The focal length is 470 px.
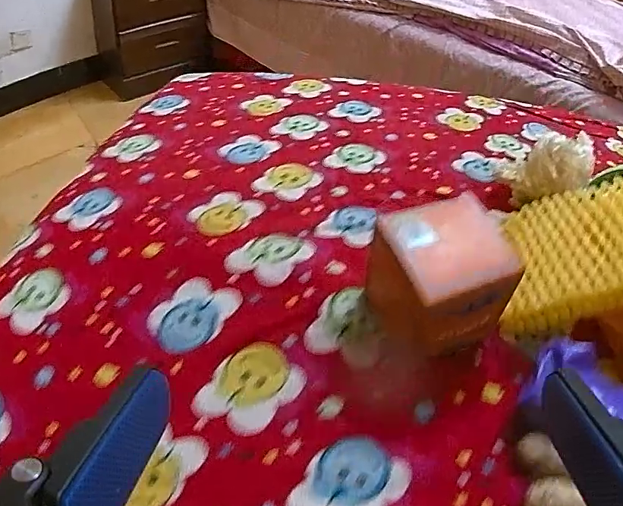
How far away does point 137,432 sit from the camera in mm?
95

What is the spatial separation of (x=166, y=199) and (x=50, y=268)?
81 mm

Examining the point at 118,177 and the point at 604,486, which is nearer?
the point at 604,486

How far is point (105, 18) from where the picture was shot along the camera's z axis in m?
1.526

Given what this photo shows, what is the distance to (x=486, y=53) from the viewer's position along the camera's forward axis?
36.12 inches

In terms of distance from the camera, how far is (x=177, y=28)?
162.5 cm

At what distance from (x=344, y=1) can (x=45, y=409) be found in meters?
1.275

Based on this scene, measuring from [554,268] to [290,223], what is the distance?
5.46 inches

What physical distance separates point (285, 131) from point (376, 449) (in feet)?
0.800

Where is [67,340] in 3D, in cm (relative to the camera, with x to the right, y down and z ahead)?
(-11.2, 4.0, 19.0)

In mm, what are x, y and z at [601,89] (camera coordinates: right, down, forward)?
(574, -329, 761)

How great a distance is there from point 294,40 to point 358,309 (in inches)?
52.55

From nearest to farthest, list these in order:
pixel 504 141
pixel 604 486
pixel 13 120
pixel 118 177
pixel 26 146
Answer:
pixel 604 486, pixel 118 177, pixel 504 141, pixel 26 146, pixel 13 120

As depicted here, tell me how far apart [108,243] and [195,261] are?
2.13 inches

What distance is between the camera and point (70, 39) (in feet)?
5.446

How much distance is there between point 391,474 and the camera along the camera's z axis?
150 millimetres

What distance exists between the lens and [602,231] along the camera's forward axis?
0.585 ft

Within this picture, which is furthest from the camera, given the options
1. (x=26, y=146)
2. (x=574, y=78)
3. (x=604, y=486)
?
(x=26, y=146)

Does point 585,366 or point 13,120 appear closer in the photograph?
point 585,366

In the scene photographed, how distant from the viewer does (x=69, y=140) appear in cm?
148.4

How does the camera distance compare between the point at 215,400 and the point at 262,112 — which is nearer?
the point at 215,400

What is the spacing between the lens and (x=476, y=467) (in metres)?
0.150

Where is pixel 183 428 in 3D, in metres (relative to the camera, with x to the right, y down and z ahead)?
(-0.050, 0.066, 0.164)
